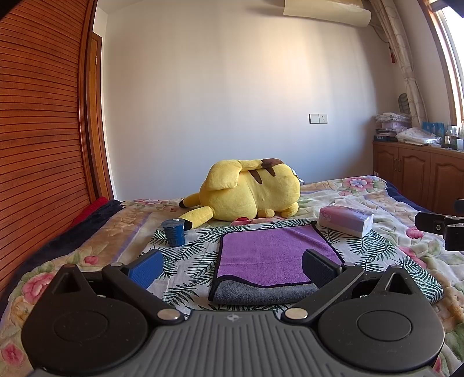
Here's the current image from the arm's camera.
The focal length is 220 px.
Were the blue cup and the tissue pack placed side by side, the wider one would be the tissue pack.
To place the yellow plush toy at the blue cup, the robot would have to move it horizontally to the left in the image.
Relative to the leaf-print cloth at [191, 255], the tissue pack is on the right in the image.
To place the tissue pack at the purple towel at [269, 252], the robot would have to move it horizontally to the left in the image.
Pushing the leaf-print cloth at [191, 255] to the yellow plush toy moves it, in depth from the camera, farther
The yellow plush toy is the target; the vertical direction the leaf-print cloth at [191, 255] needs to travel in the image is up.
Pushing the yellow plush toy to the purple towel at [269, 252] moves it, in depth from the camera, closer
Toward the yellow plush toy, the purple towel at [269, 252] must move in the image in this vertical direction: up.
